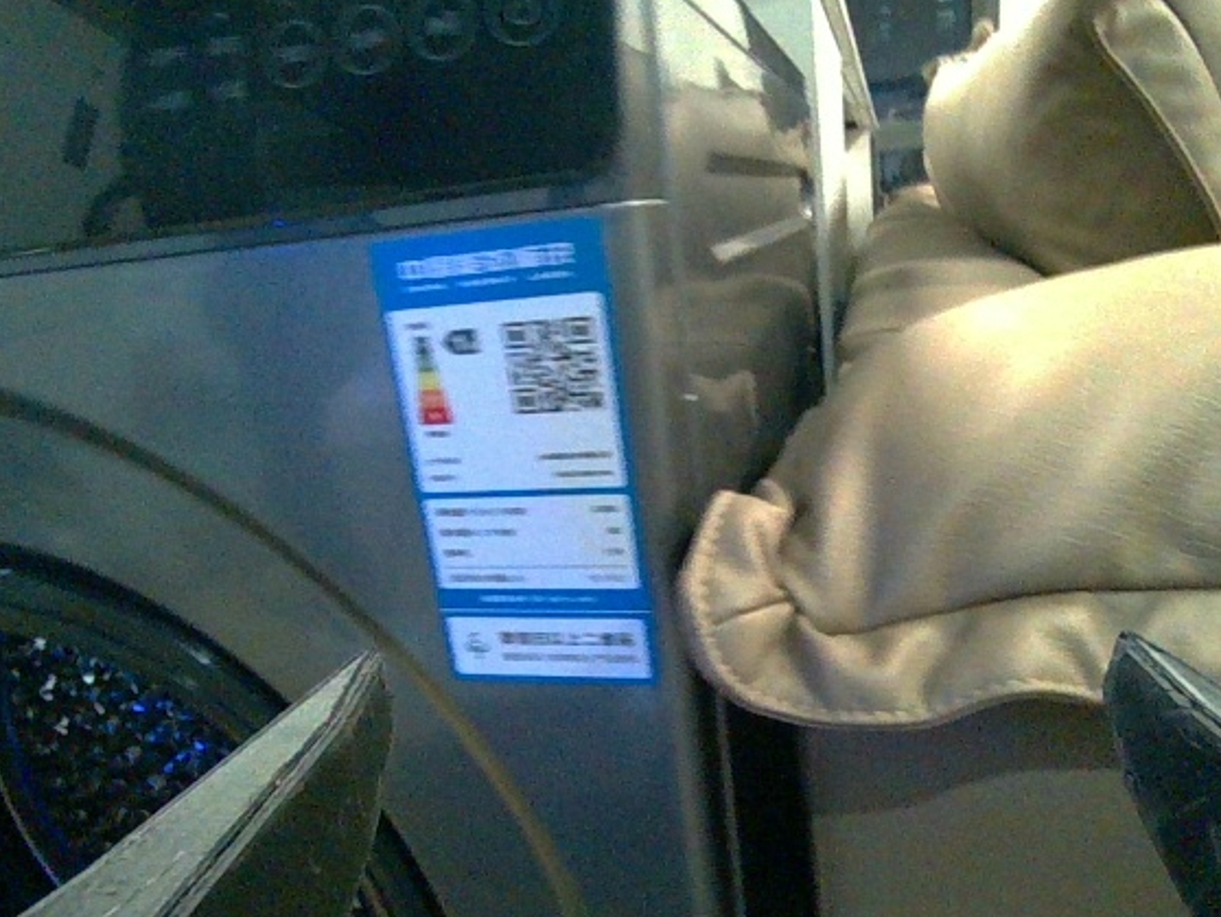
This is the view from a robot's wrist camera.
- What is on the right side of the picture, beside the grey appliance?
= It is a beige, leather-like cushioned seat or sofa.
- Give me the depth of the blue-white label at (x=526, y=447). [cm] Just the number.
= 24.1
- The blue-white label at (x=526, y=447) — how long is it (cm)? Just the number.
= 13.2
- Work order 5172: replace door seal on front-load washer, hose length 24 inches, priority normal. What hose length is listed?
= 24 inches
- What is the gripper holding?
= The gripper does not appear to be holding anything.
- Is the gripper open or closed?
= Open
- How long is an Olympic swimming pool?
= 50 metres
